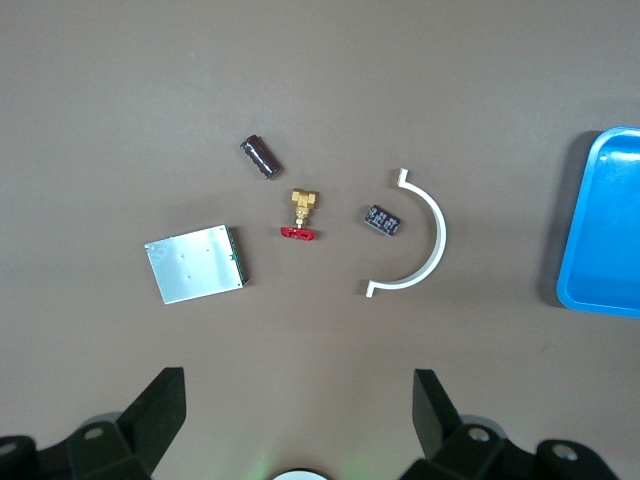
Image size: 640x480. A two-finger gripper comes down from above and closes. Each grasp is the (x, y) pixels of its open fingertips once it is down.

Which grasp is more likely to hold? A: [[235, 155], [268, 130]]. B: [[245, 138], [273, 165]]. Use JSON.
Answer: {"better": "A", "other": "finger_hits_object"}

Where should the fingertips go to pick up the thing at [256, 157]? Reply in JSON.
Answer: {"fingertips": [[251, 167], [275, 146]]}

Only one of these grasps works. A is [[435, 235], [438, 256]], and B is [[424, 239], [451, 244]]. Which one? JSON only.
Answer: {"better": "B", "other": "too_narrow"}

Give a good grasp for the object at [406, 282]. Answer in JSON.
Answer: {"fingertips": [[426, 243], [446, 248]]}

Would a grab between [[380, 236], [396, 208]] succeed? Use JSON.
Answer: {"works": true}

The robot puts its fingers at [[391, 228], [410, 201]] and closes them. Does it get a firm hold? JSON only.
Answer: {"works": false, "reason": "finger_hits_object"}

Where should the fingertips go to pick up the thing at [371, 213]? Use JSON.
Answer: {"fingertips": [[372, 232], [389, 205]]}

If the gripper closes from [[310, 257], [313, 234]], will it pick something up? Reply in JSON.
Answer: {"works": false, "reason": "finger_hits_object"}

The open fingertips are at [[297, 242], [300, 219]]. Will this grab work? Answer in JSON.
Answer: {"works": true}

